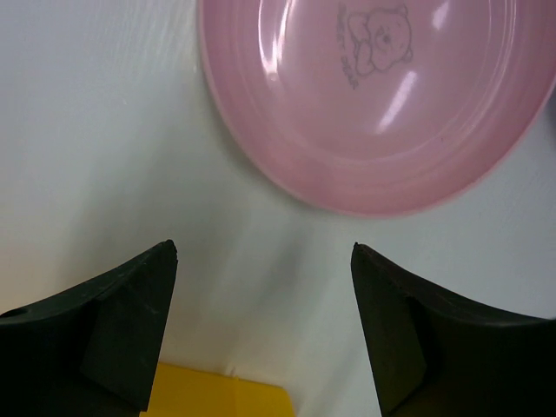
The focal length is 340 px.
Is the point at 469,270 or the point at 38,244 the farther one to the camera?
the point at 469,270

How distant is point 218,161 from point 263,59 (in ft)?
0.20

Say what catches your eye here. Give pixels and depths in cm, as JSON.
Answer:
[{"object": "pink plate", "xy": [365, 96], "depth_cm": 19.9}]

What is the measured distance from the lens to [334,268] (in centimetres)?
23.3

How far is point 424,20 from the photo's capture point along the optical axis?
0.627 ft

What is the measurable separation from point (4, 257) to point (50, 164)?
0.06 meters

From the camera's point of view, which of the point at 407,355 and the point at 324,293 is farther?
the point at 324,293

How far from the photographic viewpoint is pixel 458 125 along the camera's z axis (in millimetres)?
211

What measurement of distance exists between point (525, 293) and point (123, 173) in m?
0.31

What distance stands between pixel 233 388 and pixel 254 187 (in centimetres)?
14.1

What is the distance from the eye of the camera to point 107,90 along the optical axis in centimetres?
17.7

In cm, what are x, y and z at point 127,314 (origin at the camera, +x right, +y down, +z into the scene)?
(-4.5, 3.1, 9.9)

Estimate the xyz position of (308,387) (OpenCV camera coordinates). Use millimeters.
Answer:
(21, 139, 262)

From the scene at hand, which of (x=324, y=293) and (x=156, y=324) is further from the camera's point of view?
(x=324, y=293)

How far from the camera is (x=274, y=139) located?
0.19 m

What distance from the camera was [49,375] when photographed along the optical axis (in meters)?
0.07

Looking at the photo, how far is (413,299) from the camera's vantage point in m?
0.08

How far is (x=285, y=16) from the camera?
178 millimetres
